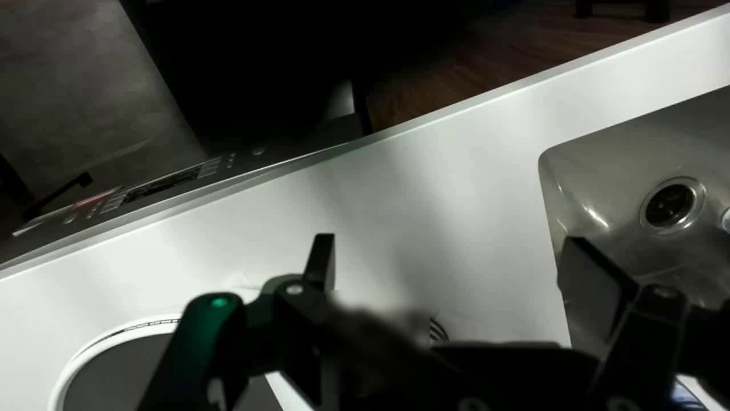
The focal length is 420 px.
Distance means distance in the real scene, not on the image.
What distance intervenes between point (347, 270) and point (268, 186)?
15.4cm

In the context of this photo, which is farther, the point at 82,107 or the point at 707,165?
the point at 82,107

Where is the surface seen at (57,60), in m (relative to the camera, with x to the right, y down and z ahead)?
(-0.952, -0.450, 1.285)

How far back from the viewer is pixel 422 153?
0.500 meters

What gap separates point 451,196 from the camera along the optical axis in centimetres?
52.7

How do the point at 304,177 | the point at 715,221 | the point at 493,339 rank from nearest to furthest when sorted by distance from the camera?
the point at 304,177
the point at 493,339
the point at 715,221

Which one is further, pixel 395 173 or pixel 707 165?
pixel 707 165

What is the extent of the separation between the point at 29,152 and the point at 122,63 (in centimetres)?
46.0

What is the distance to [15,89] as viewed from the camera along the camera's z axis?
1310 mm

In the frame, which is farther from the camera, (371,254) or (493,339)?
(493,339)

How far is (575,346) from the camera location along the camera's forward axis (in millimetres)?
646

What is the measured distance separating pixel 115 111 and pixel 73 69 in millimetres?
158

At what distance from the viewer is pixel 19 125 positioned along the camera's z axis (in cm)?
135.9

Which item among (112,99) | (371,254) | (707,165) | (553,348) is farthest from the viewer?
(112,99)

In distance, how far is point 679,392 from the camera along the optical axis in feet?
2.140

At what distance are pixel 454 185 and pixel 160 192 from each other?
1.313ft

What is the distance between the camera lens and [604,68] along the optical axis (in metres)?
0.476

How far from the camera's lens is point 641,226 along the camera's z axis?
0.780 metres

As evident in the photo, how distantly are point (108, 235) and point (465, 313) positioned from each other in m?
0.492

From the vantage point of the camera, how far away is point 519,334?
631 mm

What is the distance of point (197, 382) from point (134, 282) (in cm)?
54.6

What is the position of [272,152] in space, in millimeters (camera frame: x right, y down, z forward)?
(-130, -74, 566)

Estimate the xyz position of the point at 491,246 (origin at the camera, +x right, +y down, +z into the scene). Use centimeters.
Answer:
(16.6, 5.3, 56.4)
